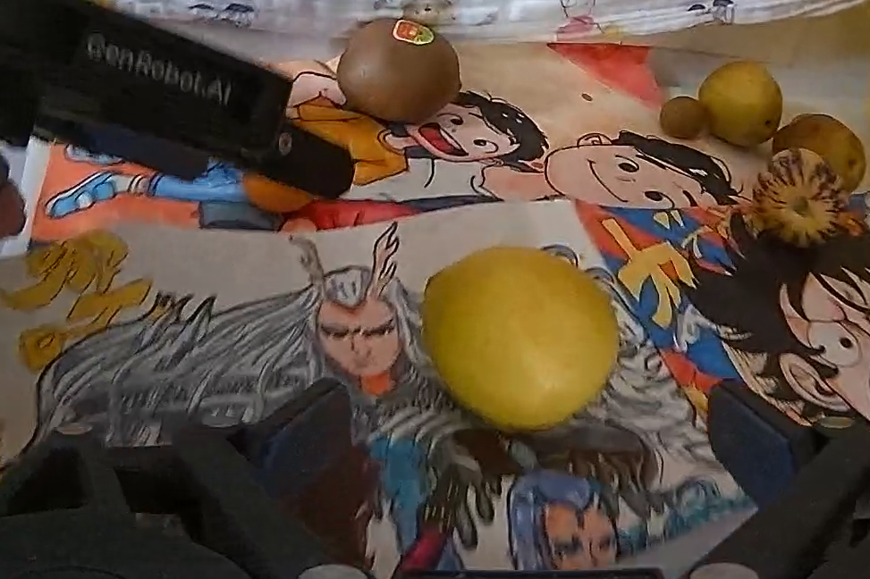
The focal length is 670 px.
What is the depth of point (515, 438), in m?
0.203
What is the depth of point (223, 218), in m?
0.255
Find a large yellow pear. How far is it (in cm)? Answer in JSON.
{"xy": [519, 331], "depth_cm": 19.0}
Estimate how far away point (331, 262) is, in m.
0.253
